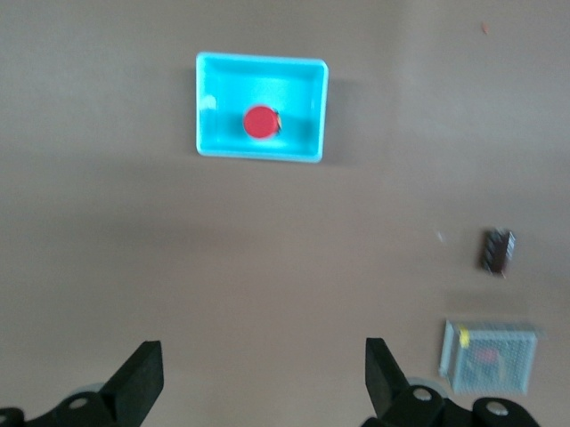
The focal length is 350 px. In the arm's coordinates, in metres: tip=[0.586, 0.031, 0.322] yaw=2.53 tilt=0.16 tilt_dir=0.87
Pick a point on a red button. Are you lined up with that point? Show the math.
Red button: pixel (262, 119)
Going straight down, the gripper lands at: (283, 205)
Offset right in the image ≈ -0.020 m
Offset up in the image ≈ 0.113 m
Image right, in the arm's axes = (cos(yaw), sin(yaw)) = (cos(2.53), sin(2.53)) = (-0.819, 0.574)
Image up, in the arm's axes = (-sin(yaw), cos(yaw)) = (-0.574, -0.819)
Move = offset right × image right + offset up × image up = -0.020 × (-0.819, 0.574) + 0.113 × (-0.574, -0.819) = (-0.048, -0.104) m
New position = tip + move = (0.586, 0.031) + (-0.048, -0.104) = (0.538, -0.073) m
Length of the move = √((-0.048)² + (-0.104)²) = 0.115 m
Lined up (within 0.02 m)? 0.115 ≥ 0.02, so no
